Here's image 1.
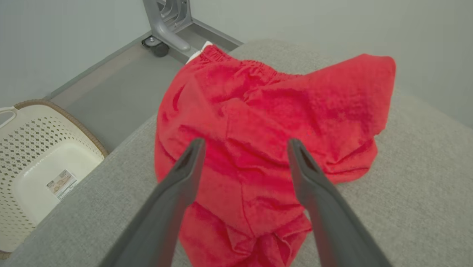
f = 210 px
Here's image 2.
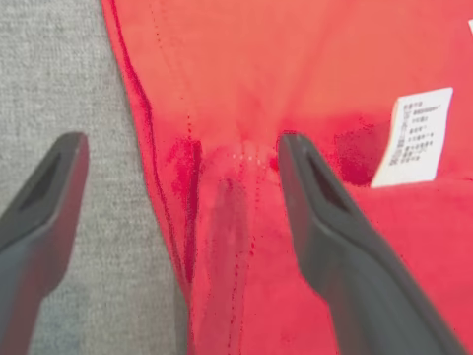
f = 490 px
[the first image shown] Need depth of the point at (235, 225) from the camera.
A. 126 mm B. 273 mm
A.
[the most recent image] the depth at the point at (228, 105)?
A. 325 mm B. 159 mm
B.
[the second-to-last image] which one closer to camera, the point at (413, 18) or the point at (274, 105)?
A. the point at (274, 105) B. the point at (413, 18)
A.
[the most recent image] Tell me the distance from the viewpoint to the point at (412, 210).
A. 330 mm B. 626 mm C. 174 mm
C.
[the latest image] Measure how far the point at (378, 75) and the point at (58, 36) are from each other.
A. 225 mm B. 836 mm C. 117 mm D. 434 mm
C.
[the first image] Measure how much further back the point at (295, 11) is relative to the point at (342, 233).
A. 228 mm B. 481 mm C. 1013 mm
B.
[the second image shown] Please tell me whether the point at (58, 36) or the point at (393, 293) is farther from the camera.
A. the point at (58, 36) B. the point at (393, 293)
A.
